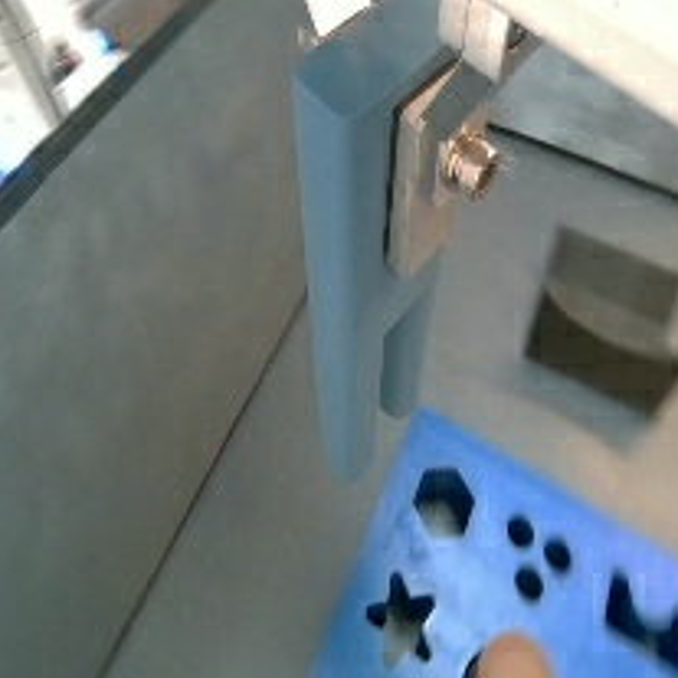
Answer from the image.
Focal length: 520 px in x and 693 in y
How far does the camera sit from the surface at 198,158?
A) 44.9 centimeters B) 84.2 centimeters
A)
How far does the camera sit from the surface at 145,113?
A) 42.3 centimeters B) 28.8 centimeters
A)
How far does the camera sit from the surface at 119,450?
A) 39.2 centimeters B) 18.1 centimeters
A)
